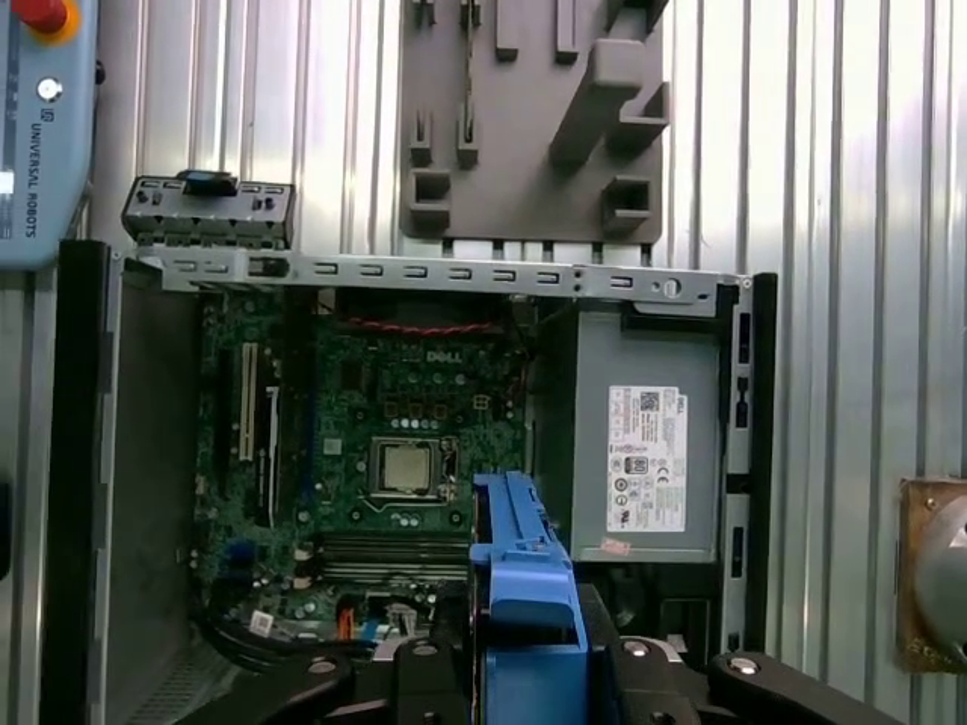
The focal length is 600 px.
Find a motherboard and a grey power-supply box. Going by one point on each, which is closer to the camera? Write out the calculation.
Motherboard: pixel (378, 437), depth ~ 44.3 cm
Grey power-supply box: pixel (641, 437), depth ~ 31.7 cm
Compare the depths: 31.7 < 44.3
Closer to the camera: grey power-supply box
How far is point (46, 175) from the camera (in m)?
0.411
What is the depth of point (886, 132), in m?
0.496
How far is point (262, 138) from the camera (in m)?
0.463
